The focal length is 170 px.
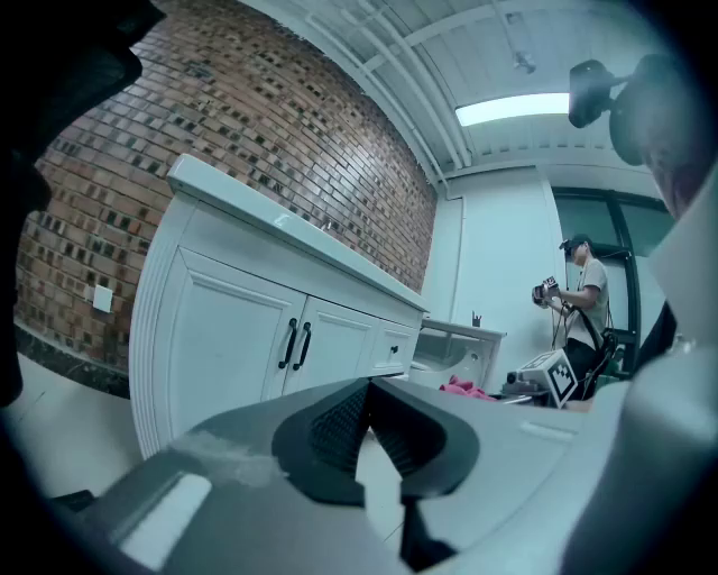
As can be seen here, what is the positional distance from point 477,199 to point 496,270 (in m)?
0.94

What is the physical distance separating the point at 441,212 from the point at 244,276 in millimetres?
2244

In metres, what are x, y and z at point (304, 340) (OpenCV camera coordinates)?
(-0.145, 0.125, 0.397)

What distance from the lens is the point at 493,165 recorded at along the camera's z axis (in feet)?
4.87

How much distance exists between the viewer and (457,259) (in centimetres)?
166.0

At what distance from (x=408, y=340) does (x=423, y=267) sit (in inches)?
49.02

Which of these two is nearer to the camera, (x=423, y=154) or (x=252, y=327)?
(x=252, y=327)

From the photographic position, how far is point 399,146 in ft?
4.49

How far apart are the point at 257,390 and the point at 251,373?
47 mm

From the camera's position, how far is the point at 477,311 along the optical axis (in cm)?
140.9

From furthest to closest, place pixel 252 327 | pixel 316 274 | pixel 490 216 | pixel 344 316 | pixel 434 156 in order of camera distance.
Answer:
pixel 434 156, pixel 490 216, pixel 344 316, pixel 316 274, pixel 252 327

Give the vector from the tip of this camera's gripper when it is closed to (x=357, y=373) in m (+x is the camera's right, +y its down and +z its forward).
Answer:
(-0.029, 0.231, 0.438)

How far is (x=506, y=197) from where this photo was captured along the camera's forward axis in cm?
144.6

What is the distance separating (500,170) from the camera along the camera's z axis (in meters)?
1.53

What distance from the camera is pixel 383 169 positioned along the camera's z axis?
4.007 feet

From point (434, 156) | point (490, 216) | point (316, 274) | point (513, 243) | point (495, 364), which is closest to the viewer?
point (316, 274)

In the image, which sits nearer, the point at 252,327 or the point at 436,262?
the point at 252,327

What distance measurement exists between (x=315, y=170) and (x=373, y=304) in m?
0.84

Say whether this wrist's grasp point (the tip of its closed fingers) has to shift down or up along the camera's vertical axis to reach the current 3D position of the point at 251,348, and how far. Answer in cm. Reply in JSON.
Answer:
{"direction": "down", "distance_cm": 7.2}

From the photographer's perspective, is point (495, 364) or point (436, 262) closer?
point (495, 364)

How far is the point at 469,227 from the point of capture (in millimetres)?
1659

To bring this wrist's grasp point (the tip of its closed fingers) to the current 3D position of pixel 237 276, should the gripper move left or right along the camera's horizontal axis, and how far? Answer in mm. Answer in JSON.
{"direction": "left", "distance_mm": 252}

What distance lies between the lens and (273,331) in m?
0.35

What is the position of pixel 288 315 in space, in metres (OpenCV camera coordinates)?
(-0.172, 0.057, 0.372)

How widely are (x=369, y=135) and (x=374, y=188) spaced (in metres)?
0.47

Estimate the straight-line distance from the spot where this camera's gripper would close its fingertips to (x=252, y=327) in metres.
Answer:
0.32

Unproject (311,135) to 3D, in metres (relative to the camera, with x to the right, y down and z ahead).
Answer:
(-0.305, -0.911, 0.767)
